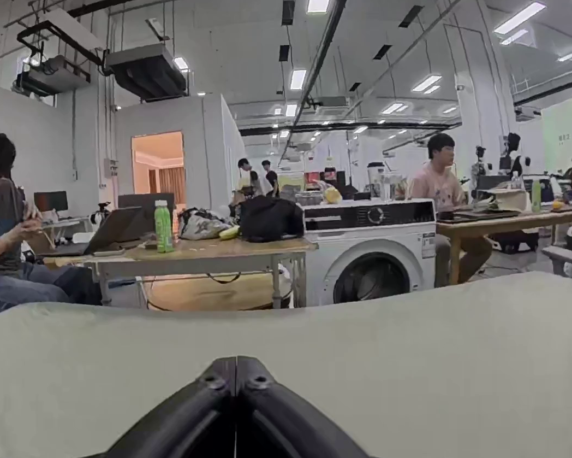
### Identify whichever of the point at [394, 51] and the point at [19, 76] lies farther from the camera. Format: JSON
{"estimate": "point at [394, 51]"}

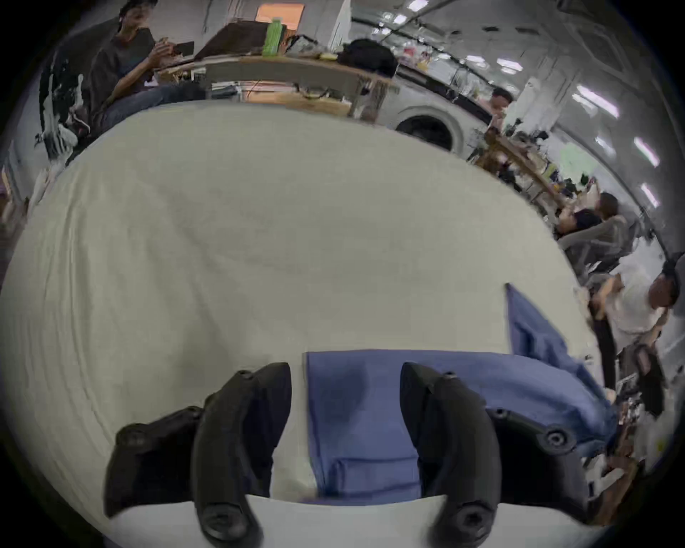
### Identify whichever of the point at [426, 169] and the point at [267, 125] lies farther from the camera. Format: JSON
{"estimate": "point at [426, 169]"}

